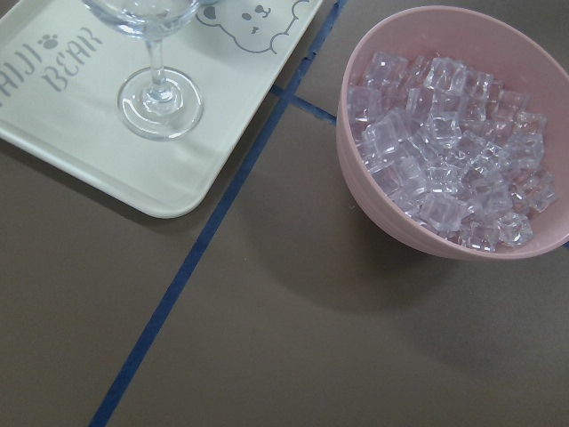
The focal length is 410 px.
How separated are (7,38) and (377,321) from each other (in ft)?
1.263

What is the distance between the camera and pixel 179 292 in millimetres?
307

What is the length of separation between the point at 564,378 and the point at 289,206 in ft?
0.879

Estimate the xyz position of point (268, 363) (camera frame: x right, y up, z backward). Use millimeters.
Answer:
(-12, -108, -303)

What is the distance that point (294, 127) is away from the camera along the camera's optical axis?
0.372 m

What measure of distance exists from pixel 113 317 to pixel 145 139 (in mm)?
143

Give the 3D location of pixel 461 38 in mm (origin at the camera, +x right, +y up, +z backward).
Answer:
(144, 144, -336)

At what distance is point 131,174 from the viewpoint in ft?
1.076

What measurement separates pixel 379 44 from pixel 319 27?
4.80 inches

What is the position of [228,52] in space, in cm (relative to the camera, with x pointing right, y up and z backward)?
(-5.3, 15.1, -38.4)

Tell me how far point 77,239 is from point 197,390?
0.141 metres

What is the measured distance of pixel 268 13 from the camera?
0.408 metres

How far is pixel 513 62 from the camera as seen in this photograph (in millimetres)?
339

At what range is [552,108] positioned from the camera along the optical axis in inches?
13.20

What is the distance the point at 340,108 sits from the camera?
0.278m

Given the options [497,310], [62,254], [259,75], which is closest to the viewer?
[62,254]

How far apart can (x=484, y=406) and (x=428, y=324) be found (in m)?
0.073

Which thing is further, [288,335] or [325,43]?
[325,43]

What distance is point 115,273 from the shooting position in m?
0.304

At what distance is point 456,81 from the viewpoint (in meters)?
0.341

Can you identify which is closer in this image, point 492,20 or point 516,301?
point 492,20

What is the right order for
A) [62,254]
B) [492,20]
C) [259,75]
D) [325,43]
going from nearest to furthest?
[62,254], [492,20], [259,75], [325,43]

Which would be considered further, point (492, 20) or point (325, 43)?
point (325, 43)
